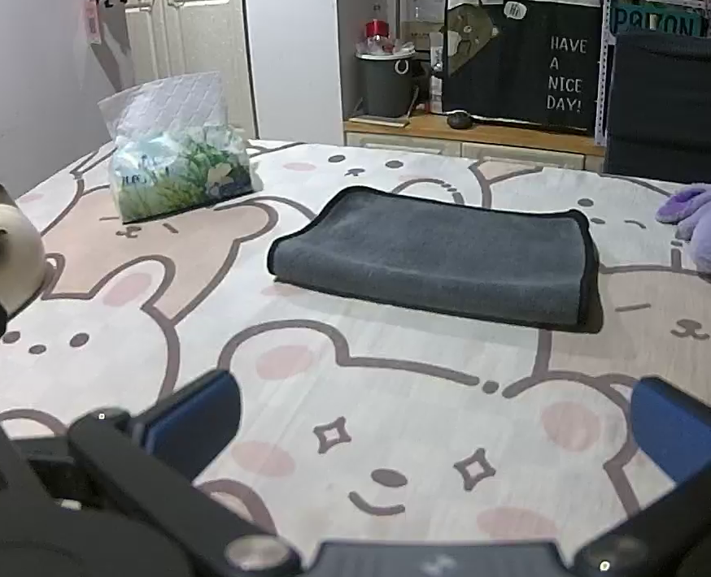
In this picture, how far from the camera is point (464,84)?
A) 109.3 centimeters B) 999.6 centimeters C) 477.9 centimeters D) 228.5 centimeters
D)
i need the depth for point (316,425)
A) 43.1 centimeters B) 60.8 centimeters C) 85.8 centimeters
A)
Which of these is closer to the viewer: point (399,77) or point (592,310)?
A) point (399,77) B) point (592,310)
B)
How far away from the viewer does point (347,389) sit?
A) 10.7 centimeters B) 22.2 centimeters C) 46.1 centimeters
C)
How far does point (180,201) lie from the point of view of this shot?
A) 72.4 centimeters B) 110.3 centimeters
A)
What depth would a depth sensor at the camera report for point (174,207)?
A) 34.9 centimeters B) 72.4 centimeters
B)
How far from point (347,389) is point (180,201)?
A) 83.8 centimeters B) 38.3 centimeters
B)
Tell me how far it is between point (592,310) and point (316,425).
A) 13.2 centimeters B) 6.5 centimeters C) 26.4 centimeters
C)
